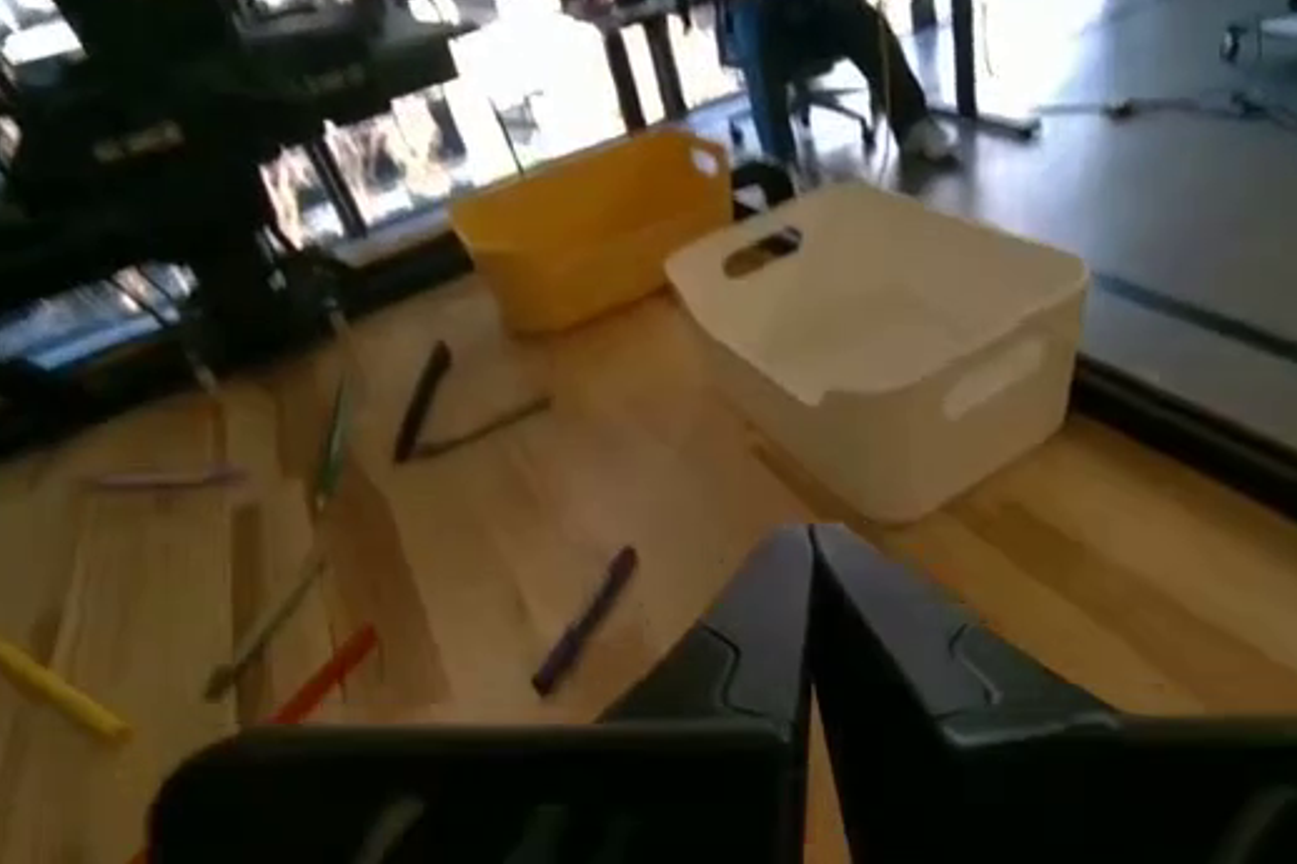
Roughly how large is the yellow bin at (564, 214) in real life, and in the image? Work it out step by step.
True size: about 19.0 cm
Edges: (483, 275), (730, 177)
Size in pixels = sqrt((730 - 483)^2 + (275 - 177)^2) = 266 px
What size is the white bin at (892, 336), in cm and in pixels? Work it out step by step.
True size: about 17.6 cm
Edges: (742, 410), (1071, 255)
Size in pixels = sqrt((1071 - 742)^2 + (410 - 255)^2) = 364 px
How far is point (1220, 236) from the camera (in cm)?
216.9
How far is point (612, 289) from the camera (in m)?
0.576
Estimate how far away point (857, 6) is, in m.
2.912
